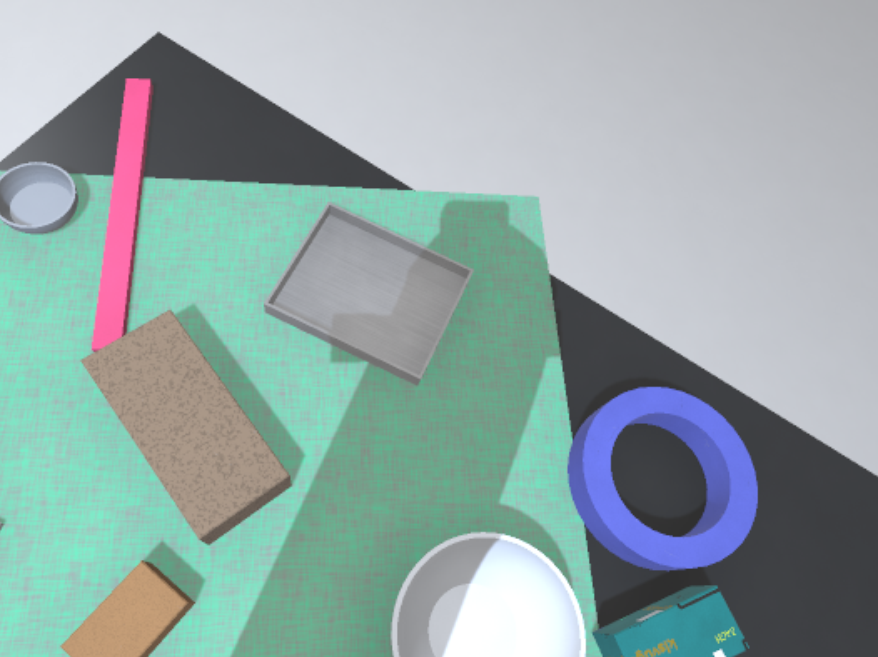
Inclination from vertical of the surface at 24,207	90°
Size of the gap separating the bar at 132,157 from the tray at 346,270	0.085 m
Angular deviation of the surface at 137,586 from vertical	90°
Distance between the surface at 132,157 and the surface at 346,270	0.168 m
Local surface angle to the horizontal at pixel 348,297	0°
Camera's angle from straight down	27°
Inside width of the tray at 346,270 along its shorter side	0.086 m
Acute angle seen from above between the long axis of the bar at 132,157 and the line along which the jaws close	87°
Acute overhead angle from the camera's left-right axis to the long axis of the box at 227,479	50°
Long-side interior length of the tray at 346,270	0.107 m
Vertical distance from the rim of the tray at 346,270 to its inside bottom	0.011 m
